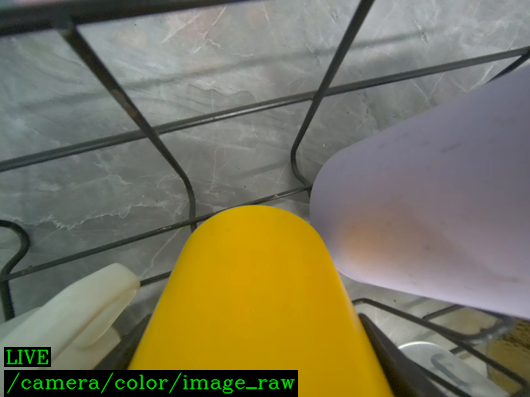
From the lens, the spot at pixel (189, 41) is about 17 cm away.
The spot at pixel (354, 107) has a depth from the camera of 19 cm.
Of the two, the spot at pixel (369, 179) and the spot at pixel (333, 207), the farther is the spot at pixel (333, 207).
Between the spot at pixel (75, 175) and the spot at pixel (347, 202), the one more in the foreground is the spot at pixel (347, 202).
